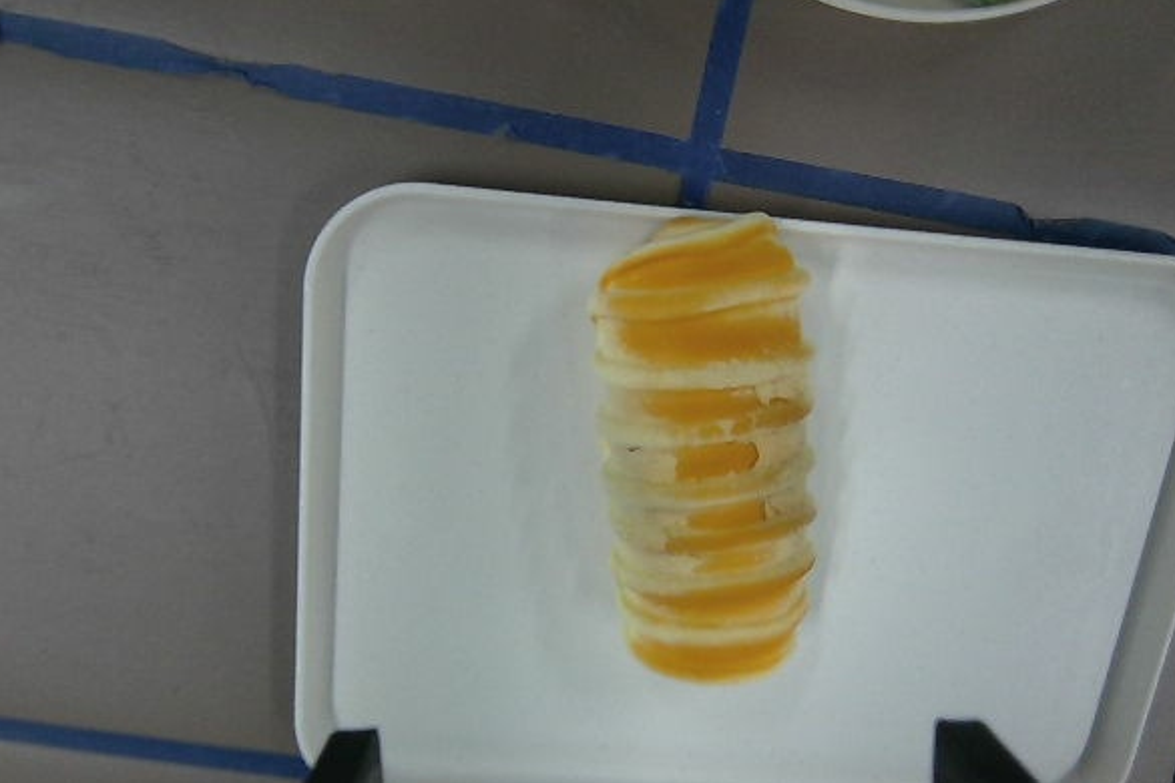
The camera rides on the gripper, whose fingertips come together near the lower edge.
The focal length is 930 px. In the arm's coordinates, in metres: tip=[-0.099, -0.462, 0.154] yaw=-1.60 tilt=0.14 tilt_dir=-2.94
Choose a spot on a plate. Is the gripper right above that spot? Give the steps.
Plate: pixel (1017, 434)
Spot straight below the gripper: (608, 499)
Gap right in the picture ≈ 0.142 m
Gap up in the picture ≈ 0.011 m
Picture right, in the arm's axes = (cos(yaw), sin(yaw)) = (cos(-1.60), sin(-1.60)) = (-0.029, -1.000)
Picture up, in the arm's axes = (-sin(yaw), cos(yaw)) = (1.000, -0.029)
Move = gap right × picture right + gap up × picture up = 0.142 × (-0.029, -1.000) + 0.011 × (1.000, -0.029) = (0.007, -0.142) m
Target = tip + move = (-0.099, -0.462) + (0.007, -0.142) = (-0.092, -0.604) m
Length of the move = √(0.007² + (-0.142)²) = 0.142 m
Lined up (within 0.02 m)? 0.142 ≥ 0.02, so no
